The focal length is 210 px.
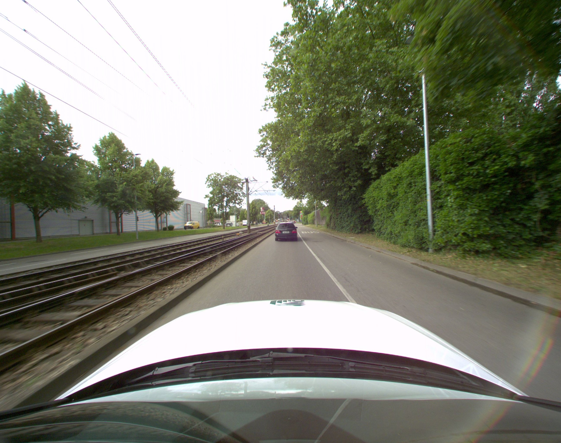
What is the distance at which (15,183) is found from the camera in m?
16.6

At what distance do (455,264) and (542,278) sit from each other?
174 cm

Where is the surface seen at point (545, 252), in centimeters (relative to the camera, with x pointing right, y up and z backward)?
(724, -90, -582)

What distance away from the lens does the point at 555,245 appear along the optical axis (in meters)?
5.43

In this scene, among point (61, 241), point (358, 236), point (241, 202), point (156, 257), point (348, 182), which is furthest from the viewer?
point (241, 202)

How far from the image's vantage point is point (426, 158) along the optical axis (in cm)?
796

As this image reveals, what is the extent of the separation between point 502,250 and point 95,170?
36510 mm

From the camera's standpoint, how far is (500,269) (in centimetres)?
520

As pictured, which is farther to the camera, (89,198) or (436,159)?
(89,198)

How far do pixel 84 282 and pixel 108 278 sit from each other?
606 millimetres

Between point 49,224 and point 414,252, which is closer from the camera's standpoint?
point 414,252

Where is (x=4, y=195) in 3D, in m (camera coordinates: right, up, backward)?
(-24.02, 2.06, -18.00)

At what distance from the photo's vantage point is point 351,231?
62.8 feet

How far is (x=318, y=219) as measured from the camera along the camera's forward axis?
46833 mm

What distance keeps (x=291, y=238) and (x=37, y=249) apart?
20.7m

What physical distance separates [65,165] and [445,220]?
28279 mm

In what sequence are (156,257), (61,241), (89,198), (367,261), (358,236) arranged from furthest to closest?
1. (89,198)
2. (61,241)
3. (358,236)
4. (156,257)
5. (367,261)

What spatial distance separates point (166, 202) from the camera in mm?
36038

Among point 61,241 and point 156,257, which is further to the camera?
point 61,241

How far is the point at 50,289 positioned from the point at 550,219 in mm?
13672

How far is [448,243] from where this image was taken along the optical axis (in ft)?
23.7

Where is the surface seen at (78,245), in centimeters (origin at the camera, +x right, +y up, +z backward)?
(-1963, -239, -2006)

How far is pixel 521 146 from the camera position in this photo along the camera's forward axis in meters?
5.88
